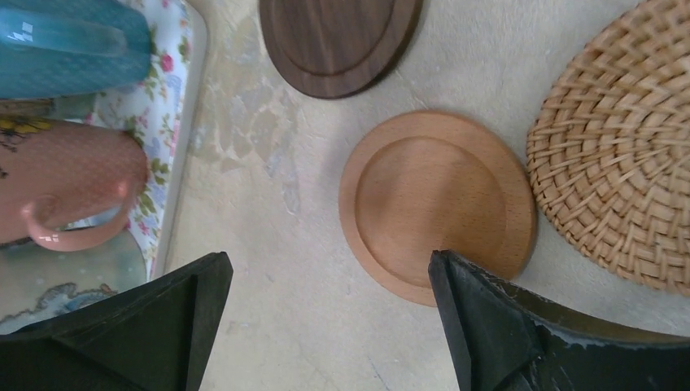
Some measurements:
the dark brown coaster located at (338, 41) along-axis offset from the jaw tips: 3.3in
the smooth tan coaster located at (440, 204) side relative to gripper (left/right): right
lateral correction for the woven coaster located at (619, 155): right
